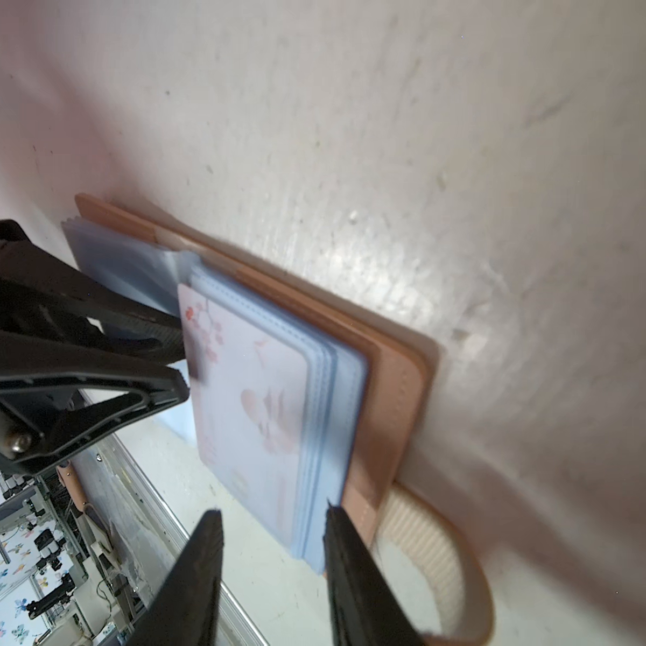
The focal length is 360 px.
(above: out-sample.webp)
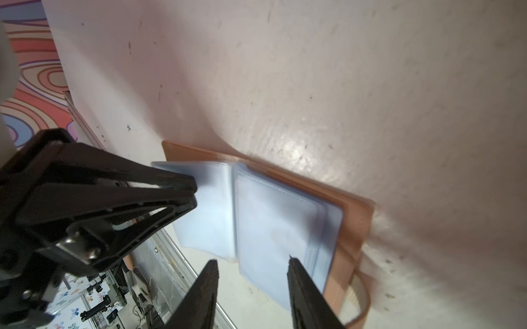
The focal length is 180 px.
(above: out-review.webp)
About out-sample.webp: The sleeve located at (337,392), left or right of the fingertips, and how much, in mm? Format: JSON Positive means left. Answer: {"left_mm": -15}
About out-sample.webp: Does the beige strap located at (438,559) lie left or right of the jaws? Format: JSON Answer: {"value": "right"}
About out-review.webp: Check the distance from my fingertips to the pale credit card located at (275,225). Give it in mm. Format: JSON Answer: {"value_mm": 36}
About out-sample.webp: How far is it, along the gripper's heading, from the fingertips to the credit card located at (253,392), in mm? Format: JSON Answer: {"value_mm": 39}
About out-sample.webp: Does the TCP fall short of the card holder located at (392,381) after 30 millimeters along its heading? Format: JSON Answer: {"value": false}
